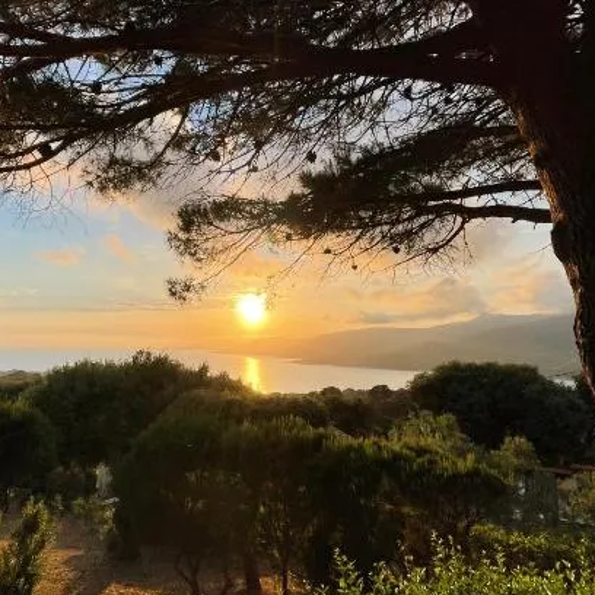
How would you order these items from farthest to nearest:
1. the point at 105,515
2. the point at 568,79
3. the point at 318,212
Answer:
the point at 105,515
the point at 318,212
the point at 568,79

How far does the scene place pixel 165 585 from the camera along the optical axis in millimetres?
8027

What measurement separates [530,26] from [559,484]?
10.7 metres

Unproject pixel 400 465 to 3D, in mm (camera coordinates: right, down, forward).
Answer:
(924, 1523, 5958)

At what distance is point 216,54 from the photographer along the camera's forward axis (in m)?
3.79

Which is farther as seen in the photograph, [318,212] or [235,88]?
[318,212]

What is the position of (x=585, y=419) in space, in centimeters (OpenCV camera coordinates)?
(707, 299, 1643)

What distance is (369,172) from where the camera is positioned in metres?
5.15

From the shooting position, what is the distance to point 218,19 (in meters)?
3.93

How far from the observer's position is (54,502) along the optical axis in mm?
11536

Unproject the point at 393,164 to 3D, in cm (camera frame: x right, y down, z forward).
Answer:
(75, -106, 516)

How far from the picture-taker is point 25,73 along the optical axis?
378cm

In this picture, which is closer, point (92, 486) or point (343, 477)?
point (343, 477)

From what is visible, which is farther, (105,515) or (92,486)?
(92,486)

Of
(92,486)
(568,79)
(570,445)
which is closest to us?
(568,79)

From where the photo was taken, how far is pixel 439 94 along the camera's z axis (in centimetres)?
512

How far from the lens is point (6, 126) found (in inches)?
161

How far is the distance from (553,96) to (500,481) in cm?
383

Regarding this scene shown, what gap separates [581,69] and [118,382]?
12.9 metres

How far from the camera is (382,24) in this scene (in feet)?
15.0

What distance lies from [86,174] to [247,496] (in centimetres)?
339

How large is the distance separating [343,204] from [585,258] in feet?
7.18

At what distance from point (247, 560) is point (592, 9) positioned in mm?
6447
